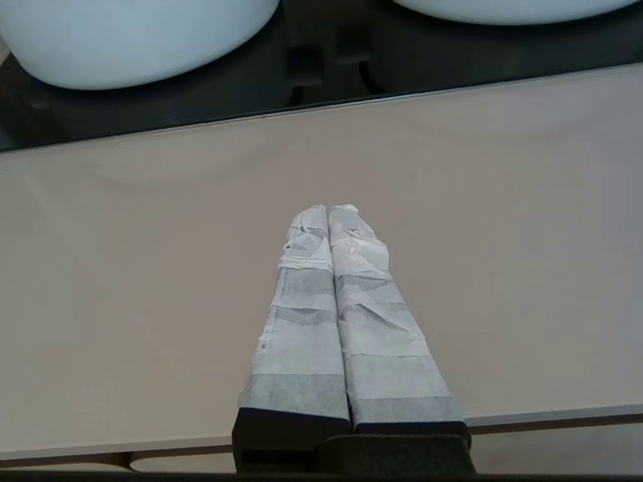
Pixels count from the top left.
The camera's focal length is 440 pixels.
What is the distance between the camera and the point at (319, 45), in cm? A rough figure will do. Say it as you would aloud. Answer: forty-two centimetres
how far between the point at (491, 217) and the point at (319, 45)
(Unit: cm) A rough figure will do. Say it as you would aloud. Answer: twenty-five centimetres
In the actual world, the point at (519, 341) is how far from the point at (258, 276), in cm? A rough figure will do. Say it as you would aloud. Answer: fifteen centimetres
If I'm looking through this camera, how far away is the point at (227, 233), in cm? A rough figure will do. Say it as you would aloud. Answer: twenty-nine centimetres
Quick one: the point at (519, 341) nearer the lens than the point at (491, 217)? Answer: yep
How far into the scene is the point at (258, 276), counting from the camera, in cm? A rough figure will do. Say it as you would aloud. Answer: twenty-six centimetres
